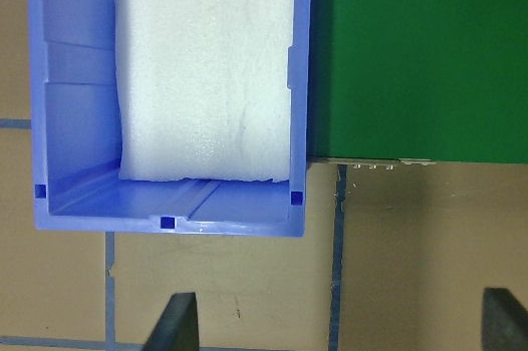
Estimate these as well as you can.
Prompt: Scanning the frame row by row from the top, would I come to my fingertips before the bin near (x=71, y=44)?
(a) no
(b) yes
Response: a

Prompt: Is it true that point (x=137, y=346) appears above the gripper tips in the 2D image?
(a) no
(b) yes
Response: a

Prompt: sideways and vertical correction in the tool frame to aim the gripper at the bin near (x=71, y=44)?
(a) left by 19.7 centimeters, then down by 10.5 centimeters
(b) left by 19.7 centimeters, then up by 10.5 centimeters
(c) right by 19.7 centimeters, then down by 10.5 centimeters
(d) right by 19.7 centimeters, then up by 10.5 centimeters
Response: b

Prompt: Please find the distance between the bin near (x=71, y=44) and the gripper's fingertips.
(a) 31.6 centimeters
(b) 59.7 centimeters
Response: a

